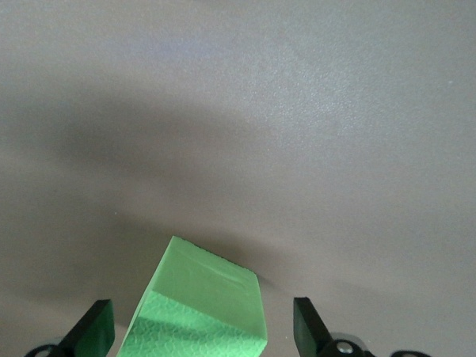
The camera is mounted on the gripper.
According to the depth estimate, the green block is 12.9 cm from the camera.
